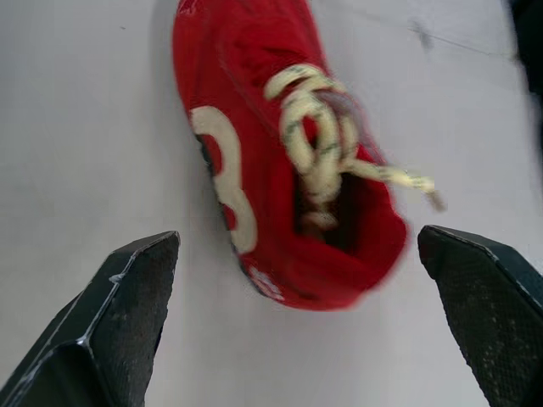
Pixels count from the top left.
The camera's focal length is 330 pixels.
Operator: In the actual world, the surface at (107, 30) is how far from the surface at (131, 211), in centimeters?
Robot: 8.6 centimeters
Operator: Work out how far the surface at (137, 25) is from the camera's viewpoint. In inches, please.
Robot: 6.1 inches
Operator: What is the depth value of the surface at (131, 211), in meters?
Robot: 0.136 meters
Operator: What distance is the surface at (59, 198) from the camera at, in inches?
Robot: 5.1 inches
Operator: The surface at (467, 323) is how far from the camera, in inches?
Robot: 3.1 inches
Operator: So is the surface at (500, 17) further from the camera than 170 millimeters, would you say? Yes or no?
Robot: Yes
